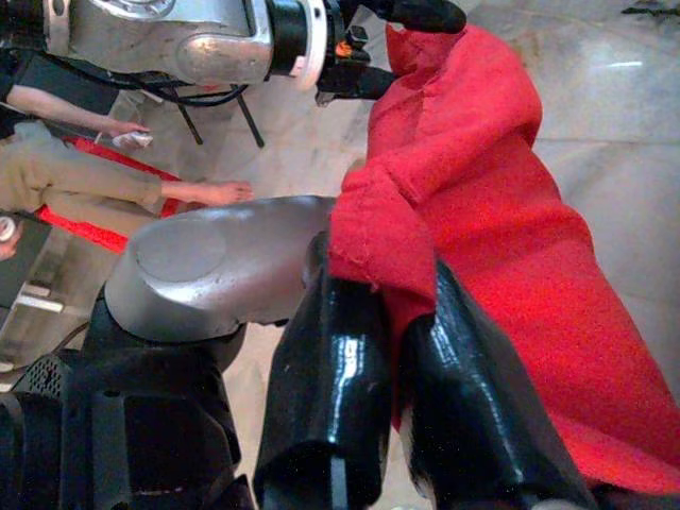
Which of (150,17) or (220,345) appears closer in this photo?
(150,17)

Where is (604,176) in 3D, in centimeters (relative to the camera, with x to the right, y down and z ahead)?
(50.9, -14.0, 82.6)

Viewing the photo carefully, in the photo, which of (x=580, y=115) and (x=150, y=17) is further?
(x=580, y=115)

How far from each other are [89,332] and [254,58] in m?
0.205

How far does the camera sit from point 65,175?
1.230 metres

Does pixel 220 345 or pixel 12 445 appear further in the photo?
pixel 220 345

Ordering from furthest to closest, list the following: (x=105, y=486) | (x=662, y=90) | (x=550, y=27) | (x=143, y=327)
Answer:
(x=550, y=27)
(x=662, y=90)
(x=143, y=327)
(x=105, y=486)

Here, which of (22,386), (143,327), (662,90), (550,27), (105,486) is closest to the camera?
(105,486)

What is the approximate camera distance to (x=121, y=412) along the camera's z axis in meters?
0.178

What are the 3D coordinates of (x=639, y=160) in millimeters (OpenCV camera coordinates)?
(559, -165, 801)

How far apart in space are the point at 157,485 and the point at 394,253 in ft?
0.531

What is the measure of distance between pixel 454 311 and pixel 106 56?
26.4cm

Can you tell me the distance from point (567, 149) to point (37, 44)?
0.909 metres

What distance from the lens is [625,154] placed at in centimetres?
81.7

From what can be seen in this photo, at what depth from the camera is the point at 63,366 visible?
19.2 centimetres

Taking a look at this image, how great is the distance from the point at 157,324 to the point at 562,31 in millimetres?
1090

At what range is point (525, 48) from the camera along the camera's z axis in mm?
1024

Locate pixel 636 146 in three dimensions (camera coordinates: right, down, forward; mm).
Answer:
(562, -195, 811)

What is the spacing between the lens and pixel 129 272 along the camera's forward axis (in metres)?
0.252

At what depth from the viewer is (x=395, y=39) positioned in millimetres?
308

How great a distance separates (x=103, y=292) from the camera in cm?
28.4

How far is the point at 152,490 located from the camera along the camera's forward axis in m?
0.167
